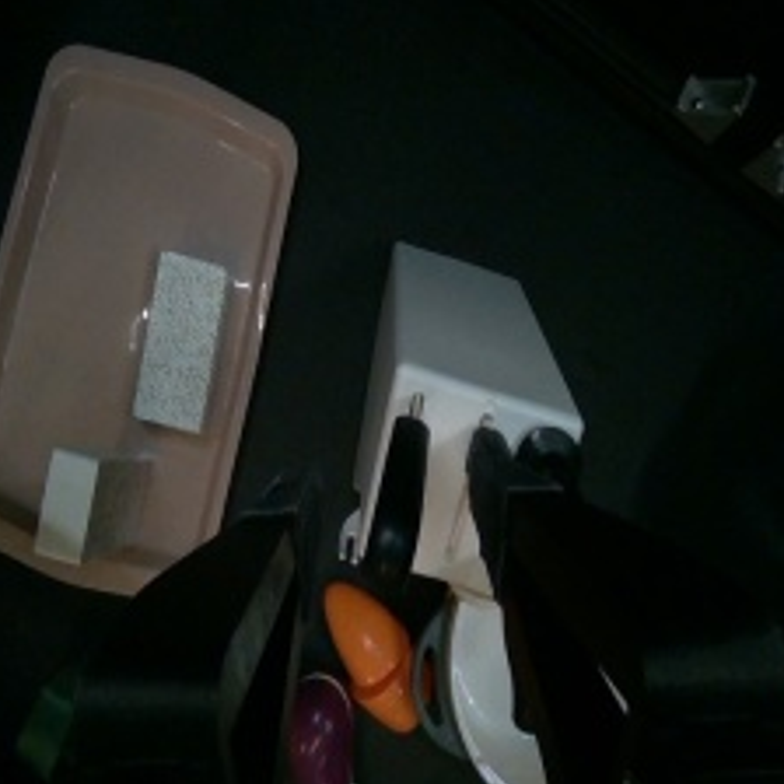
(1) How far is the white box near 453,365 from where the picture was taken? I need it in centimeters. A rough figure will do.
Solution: 20
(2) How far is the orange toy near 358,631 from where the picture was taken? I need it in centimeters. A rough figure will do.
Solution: 29
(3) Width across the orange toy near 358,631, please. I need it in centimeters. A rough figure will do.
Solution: 4
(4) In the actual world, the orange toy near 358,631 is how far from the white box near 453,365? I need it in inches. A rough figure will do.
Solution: 5
